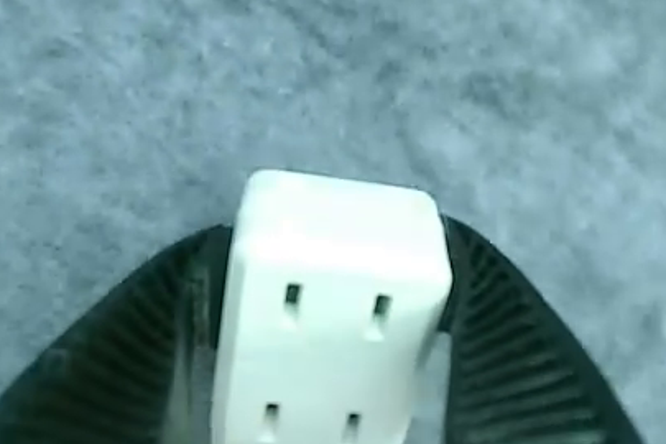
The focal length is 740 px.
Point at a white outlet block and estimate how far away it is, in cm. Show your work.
Pixel: (341, 272)
Edge pixels: (222, 324), (427, 353)
Apparent span = √((427 - 222)² + (353 - 324)²) = 207 px
Physical span ≈ 3.1 cm
Depth = focal length · physical span / apparent span = 740 · 3.1 / 207 = 11.1 cm
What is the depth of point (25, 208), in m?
0.14
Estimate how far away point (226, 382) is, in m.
0.11
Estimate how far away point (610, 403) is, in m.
0.09
